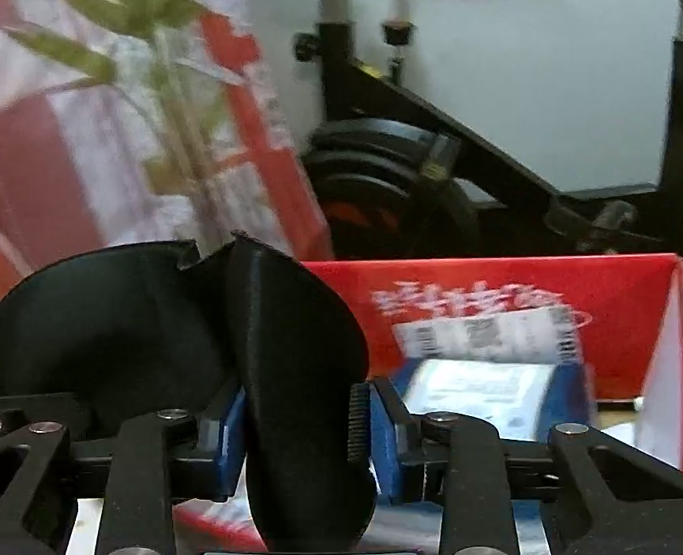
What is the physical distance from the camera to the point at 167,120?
731 mm

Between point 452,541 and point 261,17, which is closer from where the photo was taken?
point 452,541

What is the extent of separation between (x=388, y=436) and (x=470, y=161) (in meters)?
0.898

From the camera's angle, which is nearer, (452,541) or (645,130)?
(452,541)

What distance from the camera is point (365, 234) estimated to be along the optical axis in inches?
43.15

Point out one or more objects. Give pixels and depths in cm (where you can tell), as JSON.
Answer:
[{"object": "exercise bike", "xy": [495, 142]}, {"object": "eye mask", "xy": [298, 395], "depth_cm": 13.1}]

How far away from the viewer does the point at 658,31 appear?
2.979 feet

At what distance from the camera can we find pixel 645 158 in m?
1.040

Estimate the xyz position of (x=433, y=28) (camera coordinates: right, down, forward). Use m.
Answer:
(0.191, -0.506, 1.117)

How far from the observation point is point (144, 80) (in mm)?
694

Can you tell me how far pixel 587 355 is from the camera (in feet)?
1.193

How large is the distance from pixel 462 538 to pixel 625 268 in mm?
306

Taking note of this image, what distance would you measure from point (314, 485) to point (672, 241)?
0.899 meters

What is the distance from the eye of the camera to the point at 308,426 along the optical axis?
0.130 metres

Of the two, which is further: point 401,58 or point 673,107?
point 401,58

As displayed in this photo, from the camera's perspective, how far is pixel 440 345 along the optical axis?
1.356ft

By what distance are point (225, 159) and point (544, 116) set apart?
0.660 metres

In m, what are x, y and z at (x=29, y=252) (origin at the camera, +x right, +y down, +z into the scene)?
(-0.333, -0.024, 0.569)
